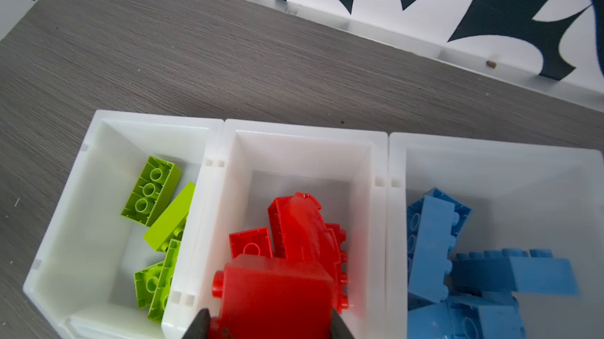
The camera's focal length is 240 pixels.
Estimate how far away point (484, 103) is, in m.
0.25
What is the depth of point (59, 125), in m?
0.32
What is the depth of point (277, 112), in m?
0.28
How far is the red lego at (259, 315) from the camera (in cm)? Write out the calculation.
True span: about 3.7 cm
Opposite edges: (219, 312), (330, 323)
Apparent span = sqrt((330 - 219)^2 + (323 - 312)^2) = 112 px
Depth = focal length * true span / apparent span = 240 * 3.7 / 112 = 7.9 cm
